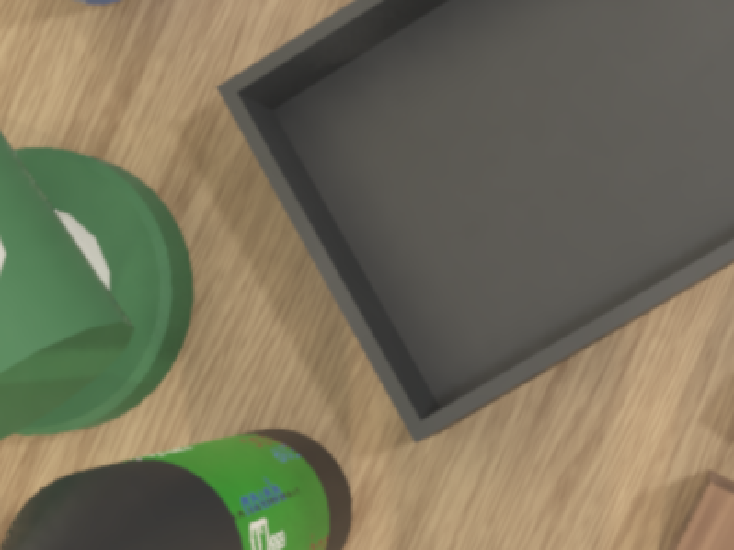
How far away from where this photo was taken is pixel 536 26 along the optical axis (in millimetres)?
620

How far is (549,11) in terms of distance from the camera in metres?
0.62

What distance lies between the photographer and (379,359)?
58.1 centimetres

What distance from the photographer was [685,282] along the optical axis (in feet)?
1.80

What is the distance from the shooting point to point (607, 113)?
0.61 metres

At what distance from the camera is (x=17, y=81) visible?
0.69 m

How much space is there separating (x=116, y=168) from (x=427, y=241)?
0.499 ft

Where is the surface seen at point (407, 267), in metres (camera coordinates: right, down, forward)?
(0.019, -0.003, 0.630)

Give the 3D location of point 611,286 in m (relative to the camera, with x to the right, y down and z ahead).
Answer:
(0.111, 0.005, 0.607)

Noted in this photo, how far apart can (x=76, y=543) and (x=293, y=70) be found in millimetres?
261

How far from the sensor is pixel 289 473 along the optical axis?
0.57 metres

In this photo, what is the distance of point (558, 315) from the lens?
2.009ft

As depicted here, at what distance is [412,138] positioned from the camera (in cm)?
63.2

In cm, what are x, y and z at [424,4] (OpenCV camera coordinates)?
(2.6, -12.4, 61.9)
